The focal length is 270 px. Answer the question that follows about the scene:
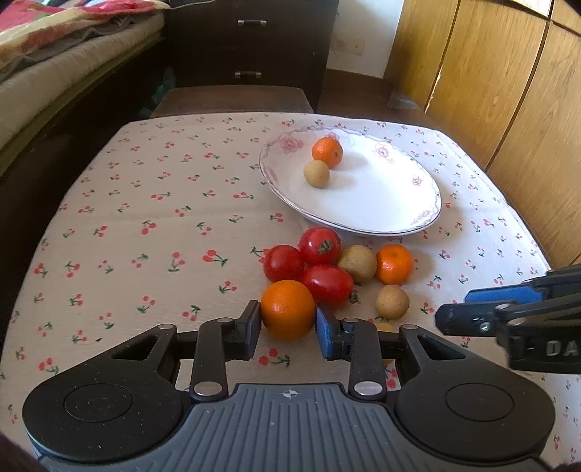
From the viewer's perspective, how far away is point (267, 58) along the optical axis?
2.529 ft

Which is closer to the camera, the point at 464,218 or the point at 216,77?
the point at 464,218

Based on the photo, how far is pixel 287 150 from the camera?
0.28 m

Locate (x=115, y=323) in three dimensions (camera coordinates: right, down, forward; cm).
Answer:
(-11.9, 5.3, 15.2)

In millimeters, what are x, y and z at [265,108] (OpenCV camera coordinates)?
(-42, -231, 411)

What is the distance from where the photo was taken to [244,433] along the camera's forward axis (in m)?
0.05

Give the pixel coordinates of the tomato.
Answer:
(328, 285)

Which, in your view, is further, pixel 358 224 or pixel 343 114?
pixel 343 114

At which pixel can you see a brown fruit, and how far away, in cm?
[317, 173], 25.7 cm

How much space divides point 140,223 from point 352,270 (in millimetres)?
181

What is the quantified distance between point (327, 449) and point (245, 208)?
0.718 feet

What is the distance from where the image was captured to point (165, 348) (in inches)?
3.05

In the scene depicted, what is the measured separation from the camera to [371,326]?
0.322ft

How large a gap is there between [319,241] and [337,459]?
154 millimetres

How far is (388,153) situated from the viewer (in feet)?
1.00

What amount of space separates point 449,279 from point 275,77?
2.969 feet

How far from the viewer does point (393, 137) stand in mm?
397

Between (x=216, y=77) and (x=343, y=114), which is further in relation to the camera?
(x=343, y=114)

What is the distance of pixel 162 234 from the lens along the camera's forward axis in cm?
21.0
